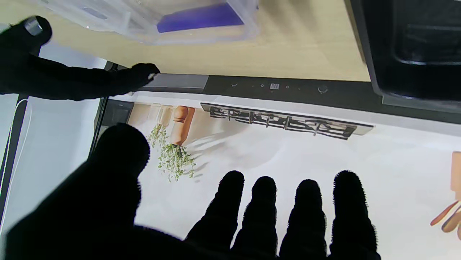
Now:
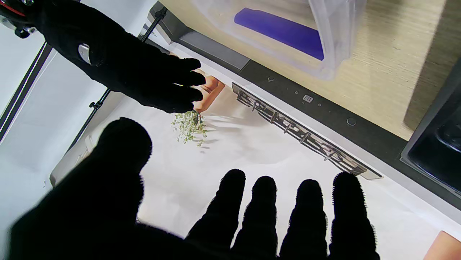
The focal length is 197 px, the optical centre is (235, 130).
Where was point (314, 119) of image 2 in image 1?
[288, 102]
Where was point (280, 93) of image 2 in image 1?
[246, 93]
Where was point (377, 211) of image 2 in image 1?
[386, 161]
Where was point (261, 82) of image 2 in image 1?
[226, 91]
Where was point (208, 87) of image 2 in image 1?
[180, 118]
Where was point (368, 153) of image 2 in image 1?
[351, 110]
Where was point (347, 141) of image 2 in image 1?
[326, 108]
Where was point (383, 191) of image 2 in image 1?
[380, 138]
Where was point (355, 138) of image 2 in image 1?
[332, 102]
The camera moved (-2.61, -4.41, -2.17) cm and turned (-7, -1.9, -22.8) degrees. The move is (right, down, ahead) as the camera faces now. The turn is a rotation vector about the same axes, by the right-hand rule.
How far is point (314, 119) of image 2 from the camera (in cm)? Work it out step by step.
In image 1: (288, 102)
Lens distortion: small
Without the rotation = (288, 102) rotated by (7, 1.9, 22.8) degrees = (308, 102)
Disparity in y = 102 − 119 = -17 px
Pixels from centre = 102 − 130 = -28 px
Depth = (focal length × move down − pixels from centre × move ahead) / disparity = (197 × (-4.41) − (-28) × (-2.17)) / (-17) = (-868.77 − 60.76) / (-17) = -929.53 / (-17) = 54.7 cm
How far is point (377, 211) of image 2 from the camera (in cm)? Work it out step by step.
In image 1: (386, 161)
Lens distortion: small
Without the rotation = (386, 161) rotated by (7, 1.9, 22.8) degrees = (373, 195)
Disparity in y = 195 − 211 = -16 px
Pixels from centre = 195 − 130 = 65 px
Depth = (focal length × move down − pixels from centre × move ahead) / disparity = (197 × (-4.41) − 65 × (-2.17)) / (-16) = (-868.77 − (-141.05)) / (-16) = -727.72 / (-16) = 45.5 cm
